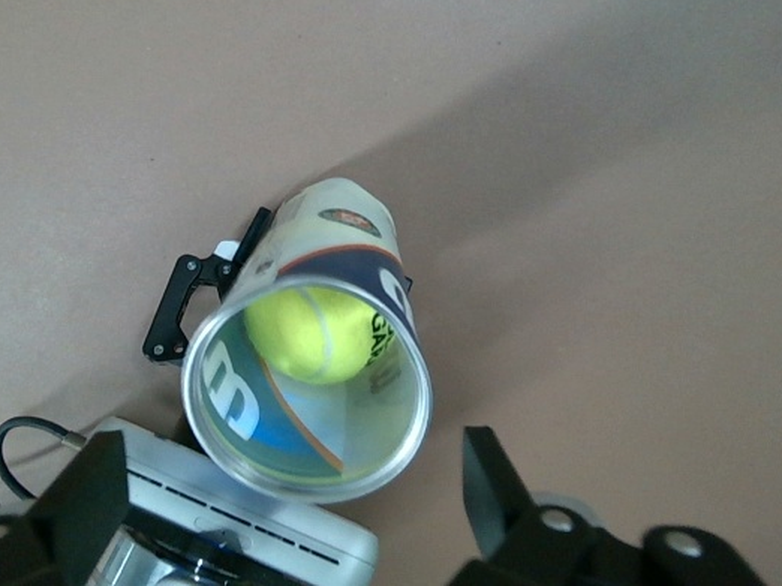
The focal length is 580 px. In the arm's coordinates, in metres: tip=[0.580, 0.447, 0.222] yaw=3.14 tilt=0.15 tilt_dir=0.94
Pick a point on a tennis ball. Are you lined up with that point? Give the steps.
Tennis ball: at (313, 331)
Going straight down, the gripper lands at: (323, 327)
Offset right in the picture ~ -0.004 m
Offset up in the picture ~ -0.002 m
Picture right, in the arm's axes = (cos(yaw), sin(yaw)) = (cos(3.14), sin(3.14)) = (-1.000, 0.002)
Picture up, in the arm's axes = (-sin(yaw), cos(yaw)) = (-0.002, -1.000)
Move = offset right * picture right + offset up * picture up = -0.004 * (-1.000, 0.002) + (-0.002) * (-0.002, -1.000) = (0.004, 0.002) m
New position = tip + move = (0.580, 0.447) + (0.004, 0.002) = (0.584, 0.449) m
Length of the move = sqrt(0.004**2 + 0.002**2) = 0.004 m
Lined up (within 0.02 m)? 0.004 < 0.02, so yes
